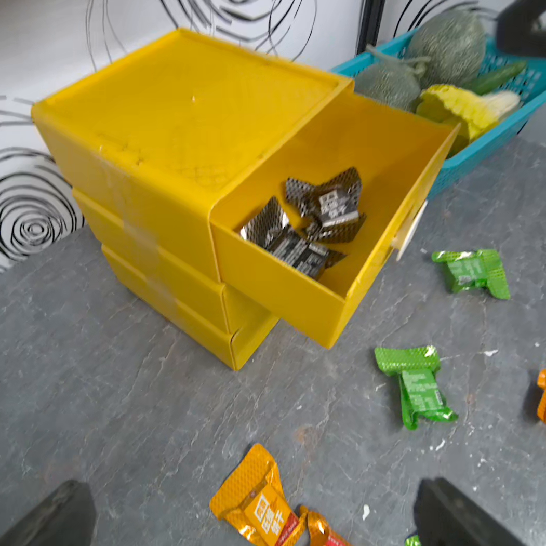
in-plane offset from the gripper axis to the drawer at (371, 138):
Right: 11cm, up: 7cm
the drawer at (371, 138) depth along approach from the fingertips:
28cm
